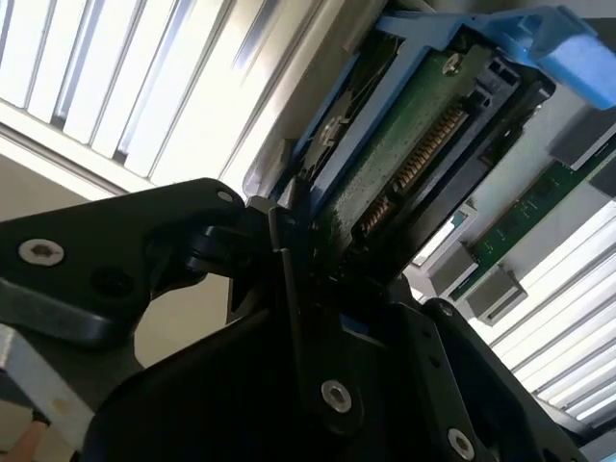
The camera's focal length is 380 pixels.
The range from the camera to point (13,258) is 6.6cm.
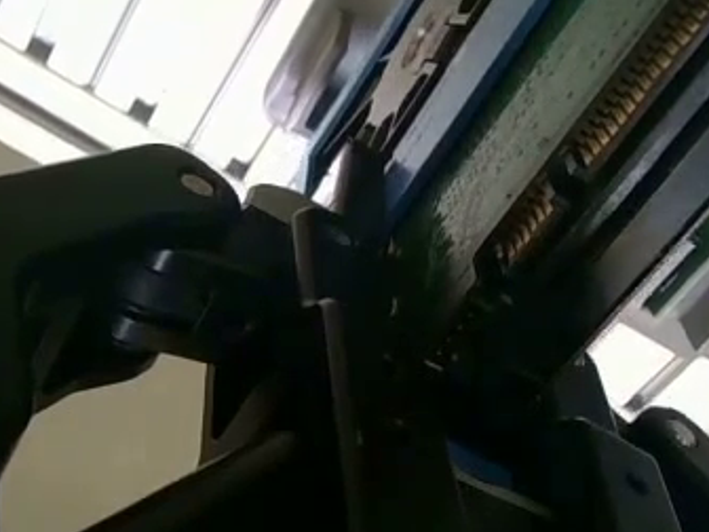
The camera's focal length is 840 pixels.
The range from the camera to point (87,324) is 10.2cm.
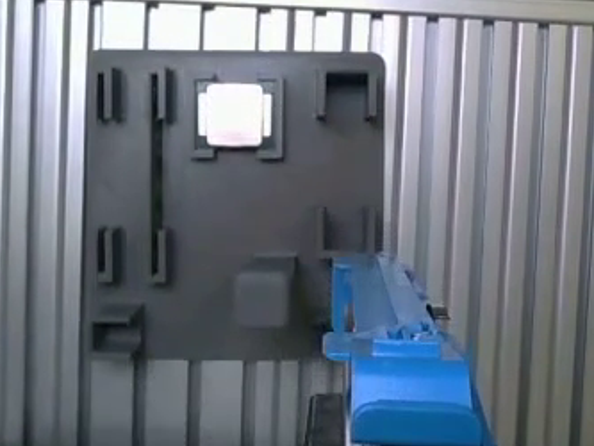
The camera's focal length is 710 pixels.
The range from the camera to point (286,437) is 51.1cm.
